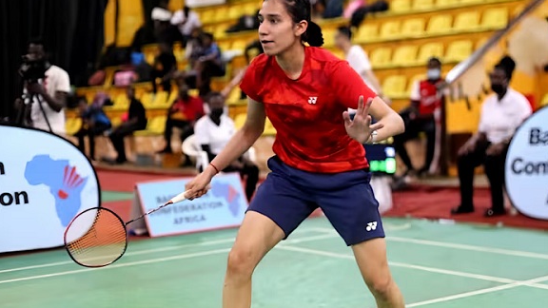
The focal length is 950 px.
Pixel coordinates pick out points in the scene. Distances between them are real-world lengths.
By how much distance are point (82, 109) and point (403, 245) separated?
1131 centimetres

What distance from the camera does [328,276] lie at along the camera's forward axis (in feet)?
23.6

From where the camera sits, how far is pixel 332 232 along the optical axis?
9.56 metres

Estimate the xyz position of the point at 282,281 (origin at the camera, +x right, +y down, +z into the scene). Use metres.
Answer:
(0.06, 0.94, 7.04)

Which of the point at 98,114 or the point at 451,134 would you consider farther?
the point at 98,114

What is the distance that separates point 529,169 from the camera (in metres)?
9.54

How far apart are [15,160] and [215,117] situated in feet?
8.32

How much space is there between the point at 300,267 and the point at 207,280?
2.66 ft

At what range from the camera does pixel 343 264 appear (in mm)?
7674

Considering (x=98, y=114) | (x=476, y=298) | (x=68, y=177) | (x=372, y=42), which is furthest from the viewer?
(x=98, y=114)

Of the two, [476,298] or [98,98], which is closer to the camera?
[476,298]

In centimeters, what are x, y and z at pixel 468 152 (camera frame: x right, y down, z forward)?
(207, -1, 1006)

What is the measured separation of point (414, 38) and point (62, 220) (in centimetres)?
788

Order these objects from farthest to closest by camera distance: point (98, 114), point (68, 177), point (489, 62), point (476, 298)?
point (98, 114), point (489, 62), point (68, 177), point (476, 298)

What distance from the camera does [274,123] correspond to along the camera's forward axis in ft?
14.3

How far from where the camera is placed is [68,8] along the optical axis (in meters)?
12.7

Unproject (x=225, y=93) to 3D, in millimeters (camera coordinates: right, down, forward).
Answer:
(-862, -1064, 16859)

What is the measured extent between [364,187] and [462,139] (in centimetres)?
910

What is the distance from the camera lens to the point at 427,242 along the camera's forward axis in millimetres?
8672

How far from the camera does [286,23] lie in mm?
4138

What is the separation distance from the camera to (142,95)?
63.9 ft

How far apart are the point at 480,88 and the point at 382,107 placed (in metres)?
9.31

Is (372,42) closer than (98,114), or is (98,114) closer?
(372,42)
